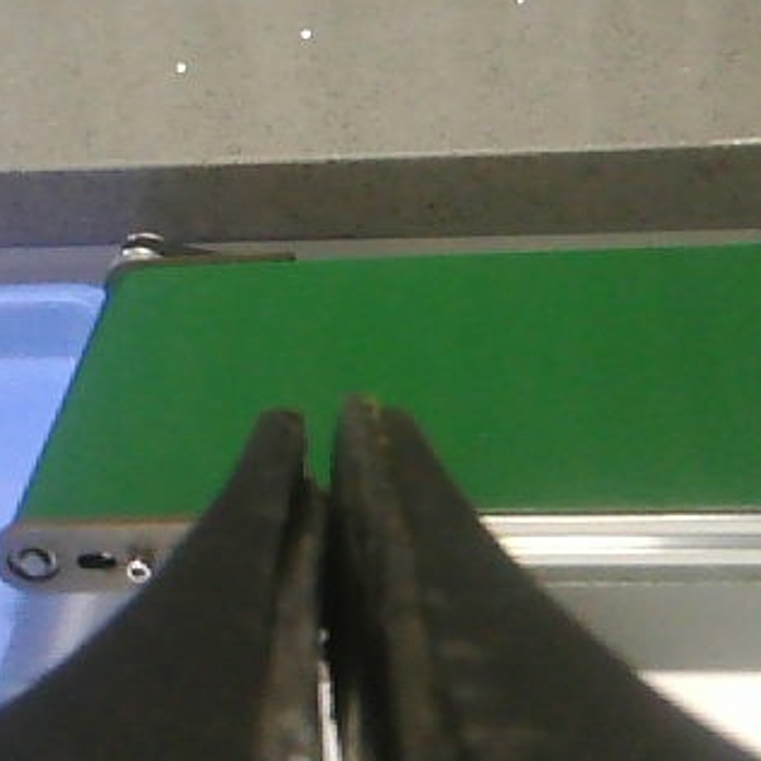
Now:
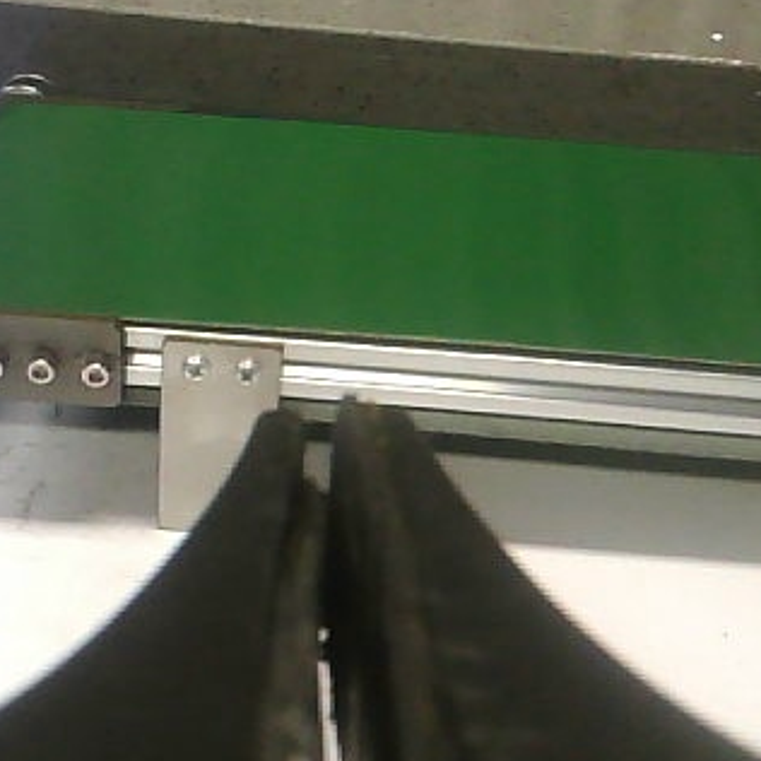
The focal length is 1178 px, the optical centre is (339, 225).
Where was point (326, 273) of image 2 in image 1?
[434, 439]
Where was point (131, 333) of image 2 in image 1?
hidden
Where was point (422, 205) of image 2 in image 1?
[520, 345]
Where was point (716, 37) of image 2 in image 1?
out of view
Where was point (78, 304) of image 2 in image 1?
hidden
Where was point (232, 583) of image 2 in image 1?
on the gripper
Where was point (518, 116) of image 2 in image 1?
[608, 212]
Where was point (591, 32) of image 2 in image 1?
[671, 120]
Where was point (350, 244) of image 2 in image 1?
[454, 400]
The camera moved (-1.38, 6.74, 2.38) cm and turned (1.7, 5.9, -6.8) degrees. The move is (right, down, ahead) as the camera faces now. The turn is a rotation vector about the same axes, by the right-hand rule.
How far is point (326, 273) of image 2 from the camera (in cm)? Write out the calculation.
Match in image 1: (434, 439)
Lens distortion: small
Without the rotation = (434, 439) rotated by (-1.7, -5.9, 6.8) degrees = (285, 477)
Shift in y = 477 − 273 = 204 px
Pixels from centre = 477 − 225 = 252 px
Depth = (focal length × move down − pixels from centre × move ahead) / shift = (1178 × 6.74 − 252 × 2.38) / 204 = (7939.72 − 599.76) / 204 = 7339.96 / 204 = 36.0 cm
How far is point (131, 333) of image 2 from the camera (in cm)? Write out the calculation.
Match in image 1: hidden, so can't triangulate
Depth ≈ 33.0 cm
